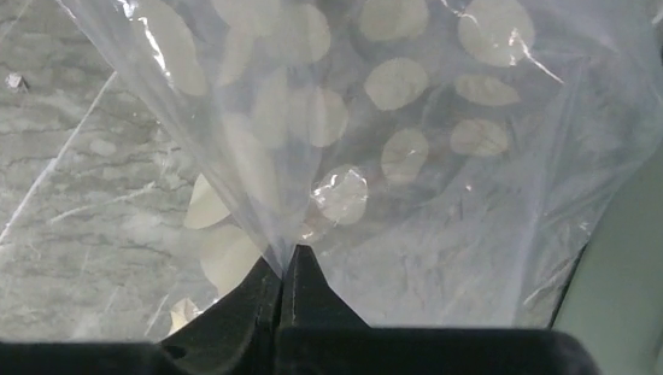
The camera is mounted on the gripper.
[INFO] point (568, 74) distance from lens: 0.293 metres
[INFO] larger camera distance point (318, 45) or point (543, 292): Point (543, 292)
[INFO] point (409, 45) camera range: 0.251 metres
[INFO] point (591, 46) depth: 0.295 metres
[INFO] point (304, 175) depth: 0.243 metres
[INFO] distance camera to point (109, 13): 0.200 metres
